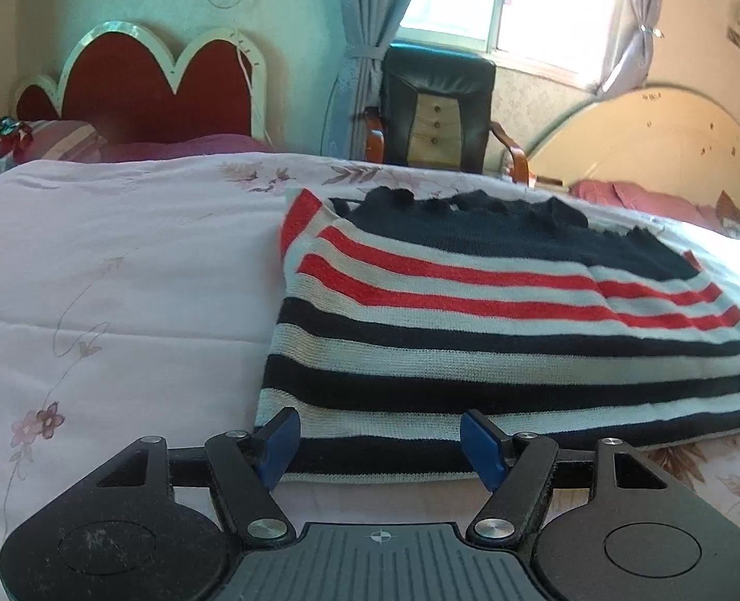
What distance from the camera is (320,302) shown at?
0.20 m

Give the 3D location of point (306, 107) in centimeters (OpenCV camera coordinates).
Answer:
(-26.6, -80.1, 145.9)

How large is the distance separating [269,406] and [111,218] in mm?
281

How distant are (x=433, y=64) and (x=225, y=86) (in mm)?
816

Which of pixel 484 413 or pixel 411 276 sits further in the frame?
pixel 411 276

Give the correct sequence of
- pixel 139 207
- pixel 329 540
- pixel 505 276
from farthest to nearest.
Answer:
pixel 139 207 > pixel 505 276 > pixel 329 540

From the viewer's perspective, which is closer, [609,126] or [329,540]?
[329,540]

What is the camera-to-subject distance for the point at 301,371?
0.17m

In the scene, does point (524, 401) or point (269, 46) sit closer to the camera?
point (524, 401)

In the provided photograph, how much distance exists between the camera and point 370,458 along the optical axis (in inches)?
6.11

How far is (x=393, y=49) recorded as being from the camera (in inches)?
48.80

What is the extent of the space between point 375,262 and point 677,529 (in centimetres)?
22.3

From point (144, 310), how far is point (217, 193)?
0.17 meters

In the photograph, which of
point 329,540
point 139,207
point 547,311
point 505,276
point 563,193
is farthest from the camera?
point 563,193

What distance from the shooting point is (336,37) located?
1.29 metres

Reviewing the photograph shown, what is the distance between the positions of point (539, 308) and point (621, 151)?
1.84 m

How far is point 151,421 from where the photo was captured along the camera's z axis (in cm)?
16.4

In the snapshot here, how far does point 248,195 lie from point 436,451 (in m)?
0.29

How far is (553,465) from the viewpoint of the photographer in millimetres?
83

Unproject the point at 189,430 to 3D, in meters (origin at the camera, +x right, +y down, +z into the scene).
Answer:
(-0.087, 0.061, 0.164)

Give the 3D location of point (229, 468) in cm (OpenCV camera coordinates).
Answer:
(-3.3, 3.9, 8.1)

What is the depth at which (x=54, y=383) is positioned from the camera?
16.8 cm

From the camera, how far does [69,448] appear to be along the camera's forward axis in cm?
14.2
